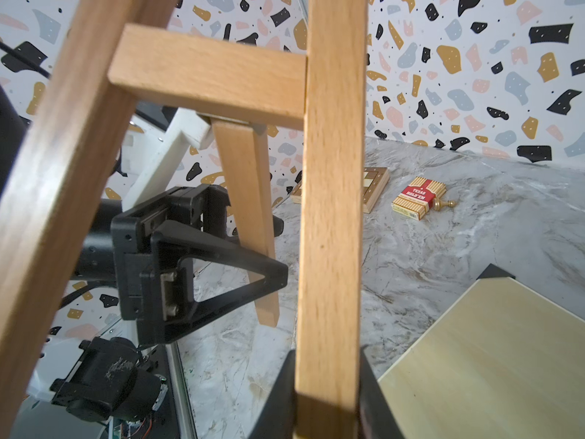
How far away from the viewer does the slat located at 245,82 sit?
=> Maybe 7.9 centimetres.
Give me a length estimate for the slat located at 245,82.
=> 6.2 centimetres.
